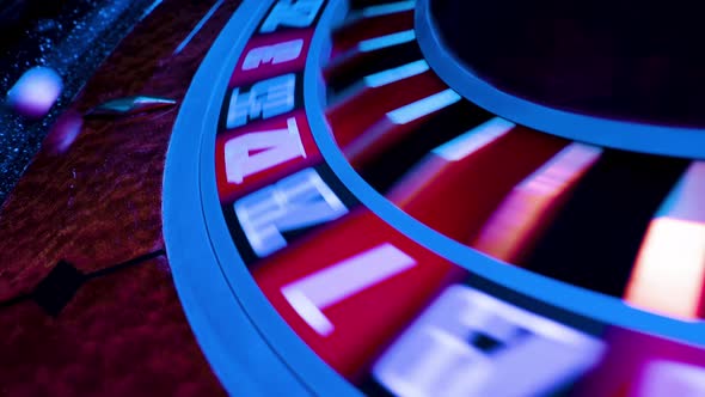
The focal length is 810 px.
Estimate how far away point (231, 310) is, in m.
0.183
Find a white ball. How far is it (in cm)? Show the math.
Location: (35, 92)
Opposite edges: (13, 109), (57, 74)
Apparent size = sqrt((57 - 13)^2 + (109 - 74)^2) = 56 px
Real size: about 2.0 cm
Depth = focal length * real size / apparent size = 810 * 2.0 / 56 = 28.9 cm
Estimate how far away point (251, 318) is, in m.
0.180
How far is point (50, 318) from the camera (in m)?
0.198
